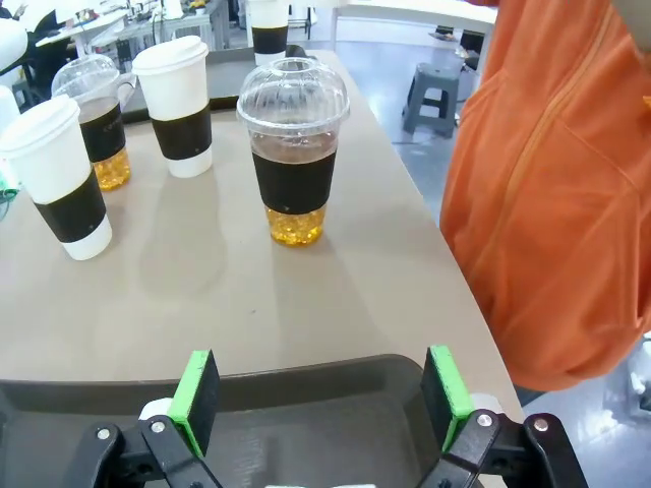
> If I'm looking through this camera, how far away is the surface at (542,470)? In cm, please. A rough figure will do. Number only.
7
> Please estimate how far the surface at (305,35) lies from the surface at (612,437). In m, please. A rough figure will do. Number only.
4.37
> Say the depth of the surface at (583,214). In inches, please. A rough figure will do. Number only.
10
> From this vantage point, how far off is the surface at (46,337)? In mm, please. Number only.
281
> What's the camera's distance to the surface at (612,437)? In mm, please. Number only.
971
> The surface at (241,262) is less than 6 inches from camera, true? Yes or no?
no
